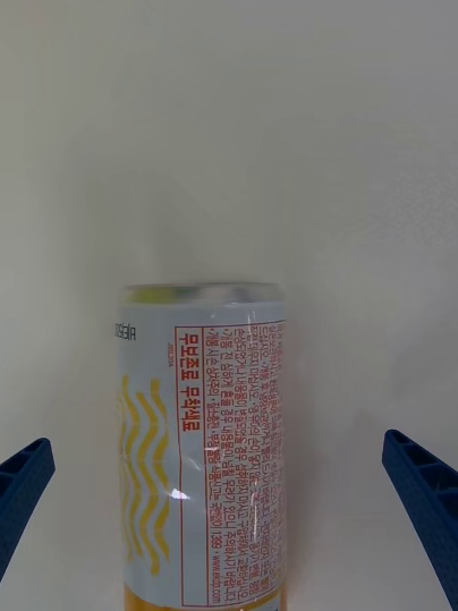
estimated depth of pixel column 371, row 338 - 15.2 centimetres
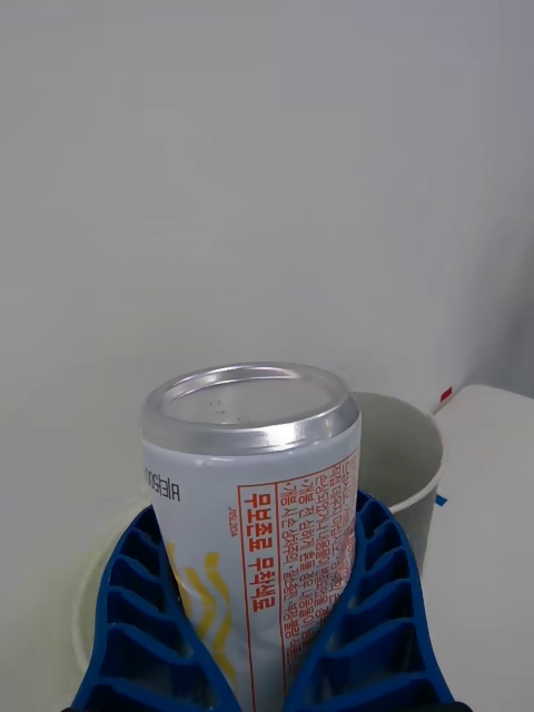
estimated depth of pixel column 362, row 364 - 63.2 centimetres
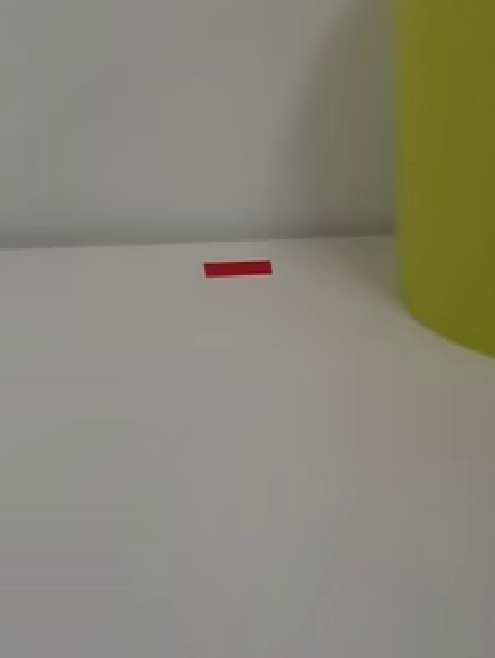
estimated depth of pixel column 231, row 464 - 44.6 centimetres
